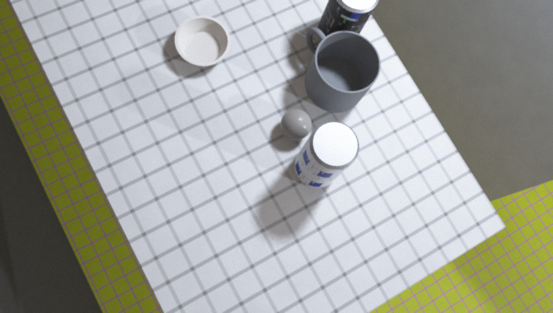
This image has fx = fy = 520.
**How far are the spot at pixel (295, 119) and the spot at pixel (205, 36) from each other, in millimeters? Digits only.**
201

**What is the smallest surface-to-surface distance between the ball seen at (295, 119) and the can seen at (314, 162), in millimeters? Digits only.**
11

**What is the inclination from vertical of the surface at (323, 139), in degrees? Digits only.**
90

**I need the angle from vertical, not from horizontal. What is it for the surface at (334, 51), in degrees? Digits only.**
0

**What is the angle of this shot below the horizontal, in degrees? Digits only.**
73

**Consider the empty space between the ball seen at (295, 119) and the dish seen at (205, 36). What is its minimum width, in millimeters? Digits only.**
125

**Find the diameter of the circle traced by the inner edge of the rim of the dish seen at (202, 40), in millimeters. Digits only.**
75

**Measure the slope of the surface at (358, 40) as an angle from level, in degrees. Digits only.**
90

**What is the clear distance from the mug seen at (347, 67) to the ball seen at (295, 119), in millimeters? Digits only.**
32

